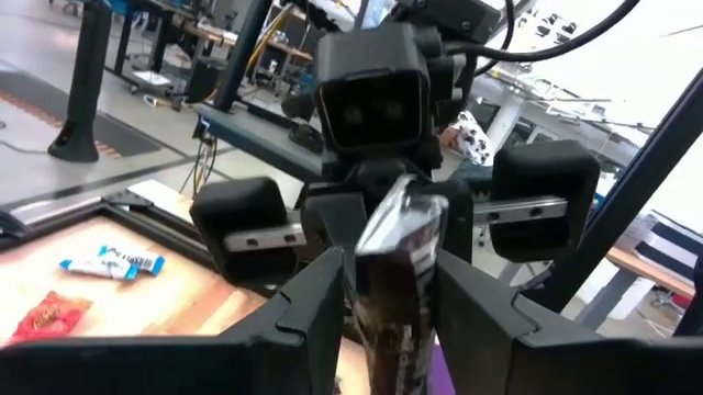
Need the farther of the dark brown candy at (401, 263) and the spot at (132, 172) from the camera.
the spot at (132, 172)
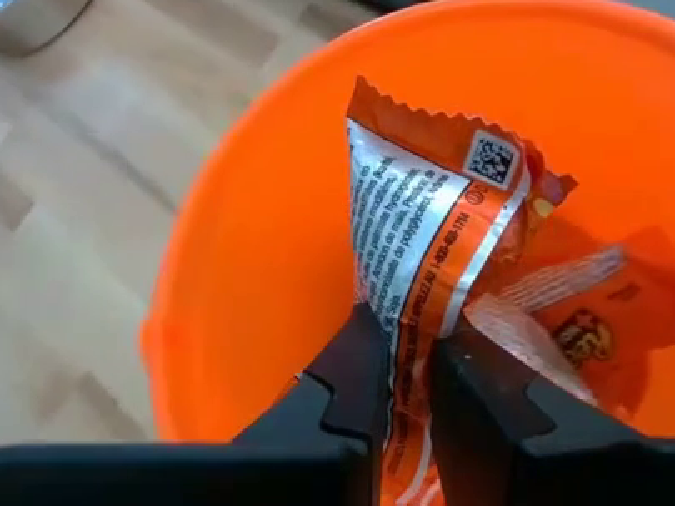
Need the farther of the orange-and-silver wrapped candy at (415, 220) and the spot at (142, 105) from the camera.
the spot at (142, 105)
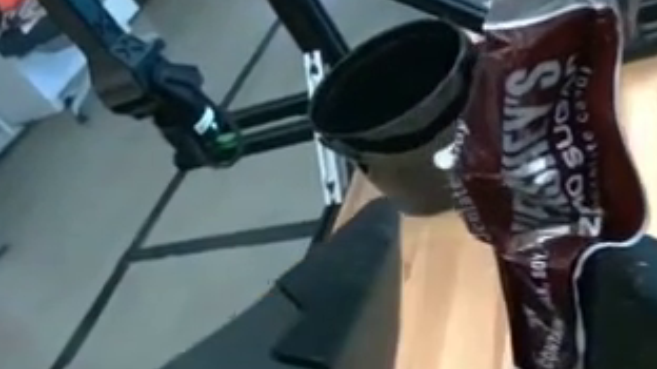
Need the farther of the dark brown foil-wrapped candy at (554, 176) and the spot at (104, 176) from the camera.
the spot at (104, 176)
